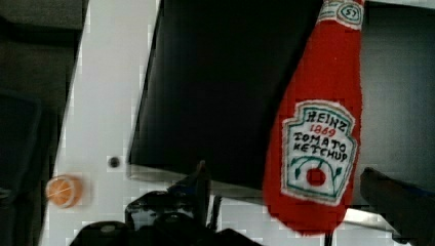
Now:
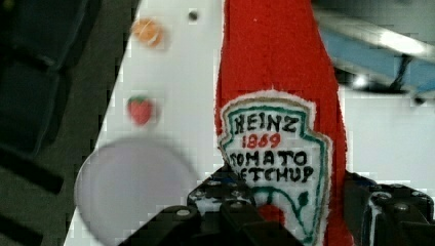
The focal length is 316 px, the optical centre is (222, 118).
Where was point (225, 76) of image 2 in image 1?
moved
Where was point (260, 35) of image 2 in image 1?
moved
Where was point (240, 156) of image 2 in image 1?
moved
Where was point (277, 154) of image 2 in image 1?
moved
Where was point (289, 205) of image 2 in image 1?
moved
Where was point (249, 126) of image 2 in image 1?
moved
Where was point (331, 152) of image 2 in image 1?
moved
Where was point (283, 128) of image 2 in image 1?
moved
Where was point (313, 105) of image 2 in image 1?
moved
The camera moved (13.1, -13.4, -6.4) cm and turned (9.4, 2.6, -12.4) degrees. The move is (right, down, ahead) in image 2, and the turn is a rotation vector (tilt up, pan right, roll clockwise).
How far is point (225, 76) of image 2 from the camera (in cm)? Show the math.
In image 1: it moved, so can't triangulate
Estimated depth ≈ 14.6 cm
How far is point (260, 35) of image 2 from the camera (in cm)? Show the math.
In image 1: it moved, so can't triangulate
Estimated depth ≈ 14.1 cm
